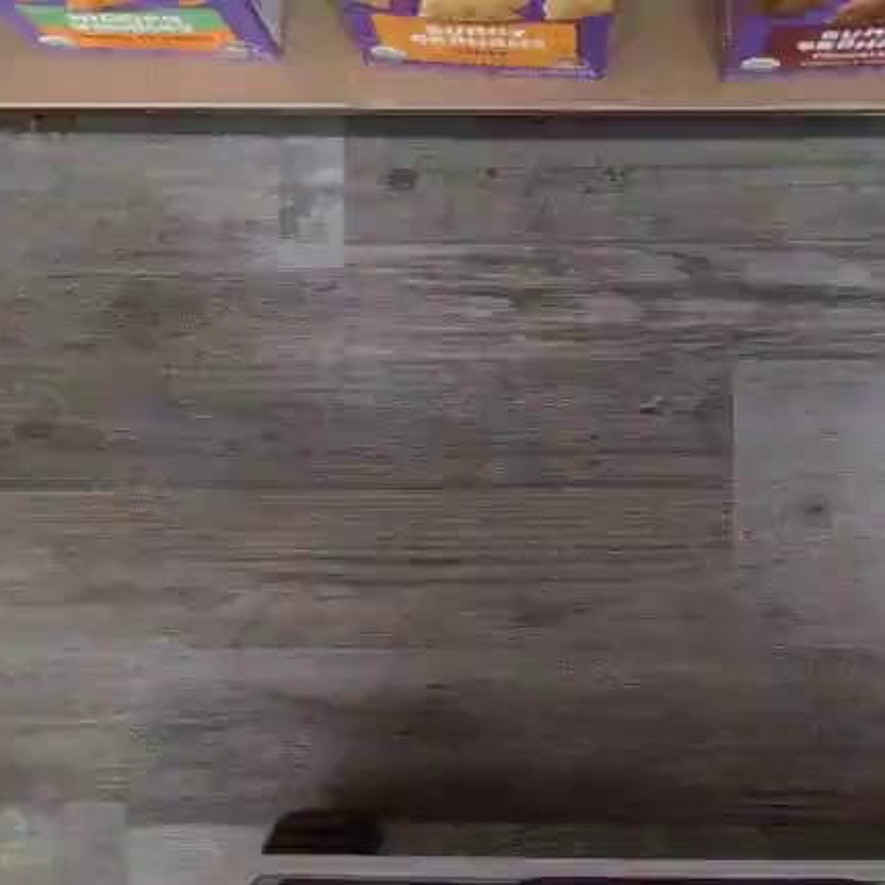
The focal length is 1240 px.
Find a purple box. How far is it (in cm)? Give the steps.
Pixel: (492, 36)
Edges: (355, 39), (608, 39)
Apparent span = 608 - 355 = 253 px
True span: about 13.6 cm
Distance = focal length * true span / apparent span = 1240 * 13.6 / 253 = 66.7 cm
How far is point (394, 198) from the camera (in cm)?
79.4
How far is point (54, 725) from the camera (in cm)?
80.4
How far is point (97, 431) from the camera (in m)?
0.802
